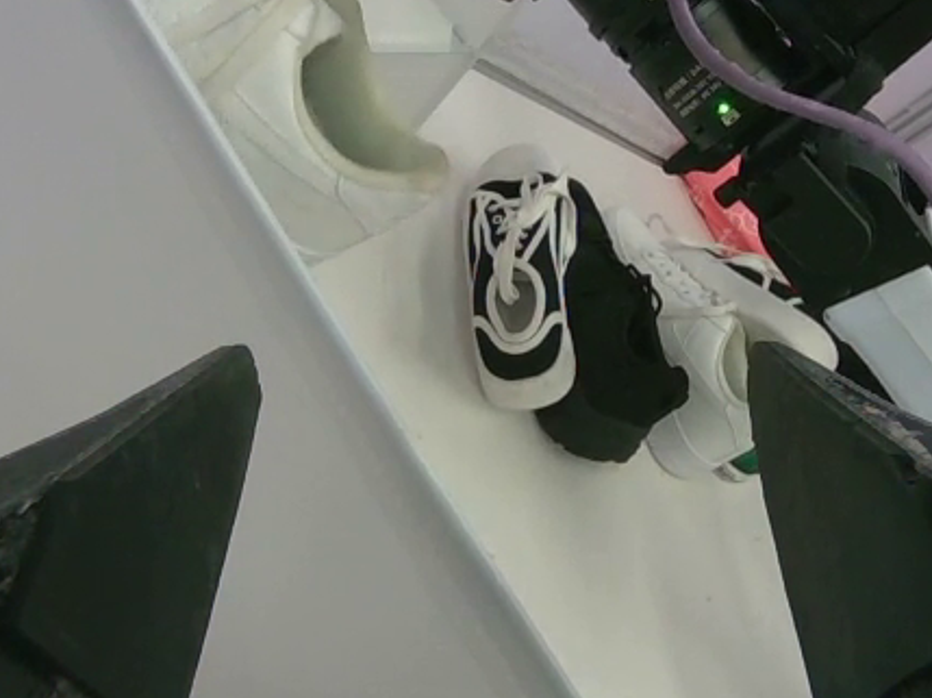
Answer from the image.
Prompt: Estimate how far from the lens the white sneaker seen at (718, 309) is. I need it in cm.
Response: about 76.9 centimeters

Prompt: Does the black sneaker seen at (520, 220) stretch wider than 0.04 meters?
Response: yes

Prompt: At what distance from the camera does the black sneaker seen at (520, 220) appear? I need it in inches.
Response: about 27.1 inches

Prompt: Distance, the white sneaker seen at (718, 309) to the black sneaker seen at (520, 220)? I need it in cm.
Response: about 21.1 centimeters

